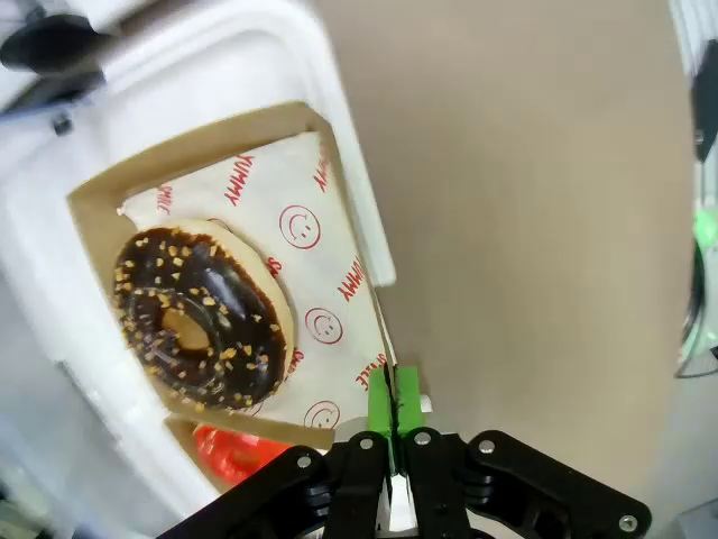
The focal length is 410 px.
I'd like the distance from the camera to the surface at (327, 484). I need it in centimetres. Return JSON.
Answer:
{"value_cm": 9.5}
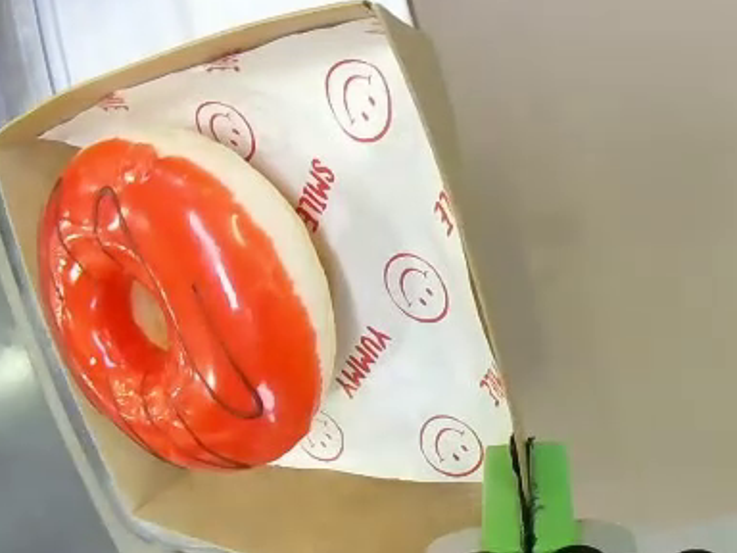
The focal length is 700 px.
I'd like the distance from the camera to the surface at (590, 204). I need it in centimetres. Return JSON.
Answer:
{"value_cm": 44.5}
